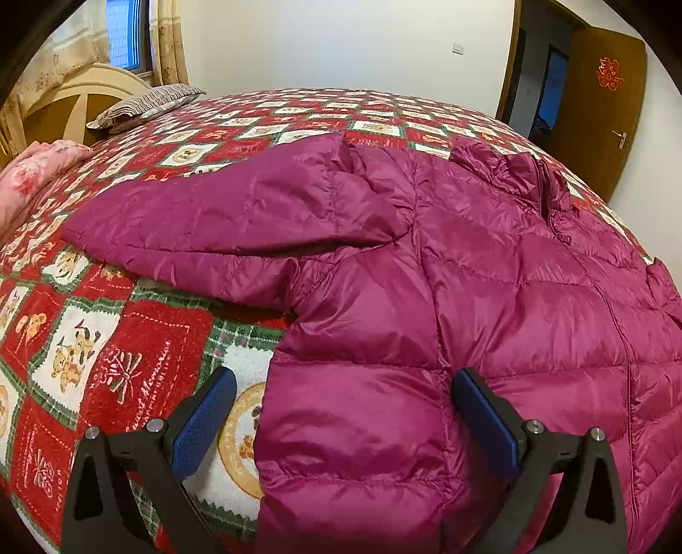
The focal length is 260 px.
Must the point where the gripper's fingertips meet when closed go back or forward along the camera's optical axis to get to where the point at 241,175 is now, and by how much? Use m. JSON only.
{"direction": "forward", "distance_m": 0.032}

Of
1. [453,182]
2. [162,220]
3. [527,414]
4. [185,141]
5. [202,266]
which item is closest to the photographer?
[527,414]

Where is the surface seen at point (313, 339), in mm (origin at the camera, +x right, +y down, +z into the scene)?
(-11, 18, 99)

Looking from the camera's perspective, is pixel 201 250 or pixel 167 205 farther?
pixel 167 205

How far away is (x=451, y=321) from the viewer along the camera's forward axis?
0.11 m

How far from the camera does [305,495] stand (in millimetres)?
67

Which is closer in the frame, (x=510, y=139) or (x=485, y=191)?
(x=485, y=191)

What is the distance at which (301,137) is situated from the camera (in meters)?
0.32

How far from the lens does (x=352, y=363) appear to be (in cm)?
9.6

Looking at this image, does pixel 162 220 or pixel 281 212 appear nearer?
pixel 281 212

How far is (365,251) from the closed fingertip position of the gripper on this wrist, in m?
0.06

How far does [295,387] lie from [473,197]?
0.673ft

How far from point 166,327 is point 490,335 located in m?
0.17

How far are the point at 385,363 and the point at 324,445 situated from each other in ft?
0.13

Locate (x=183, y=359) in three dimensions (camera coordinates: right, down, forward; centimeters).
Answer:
(-7.7, 3.3, 10.7)

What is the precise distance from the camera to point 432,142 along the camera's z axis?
34.4 centimetres

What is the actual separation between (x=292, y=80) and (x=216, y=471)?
2.18 meters

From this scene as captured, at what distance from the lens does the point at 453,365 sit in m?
0.10

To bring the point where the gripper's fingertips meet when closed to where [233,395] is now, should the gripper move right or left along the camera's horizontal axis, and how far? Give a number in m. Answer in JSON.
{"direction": "left", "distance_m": 0.046}

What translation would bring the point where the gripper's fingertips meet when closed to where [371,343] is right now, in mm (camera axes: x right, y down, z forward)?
(11, -15, -33)

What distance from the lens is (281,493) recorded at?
6.9cm

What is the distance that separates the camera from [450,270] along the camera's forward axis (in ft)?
0.44

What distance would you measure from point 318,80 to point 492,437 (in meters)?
2.15

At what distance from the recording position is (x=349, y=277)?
117 mm

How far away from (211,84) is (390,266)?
2326mm

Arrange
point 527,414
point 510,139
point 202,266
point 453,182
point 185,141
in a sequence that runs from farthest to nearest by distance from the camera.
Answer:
point 510,139 > point 185,141 > point 453,182 > point 202,266 > point 527,414

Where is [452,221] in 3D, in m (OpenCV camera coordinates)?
(0.075, -0.048, 0.164)
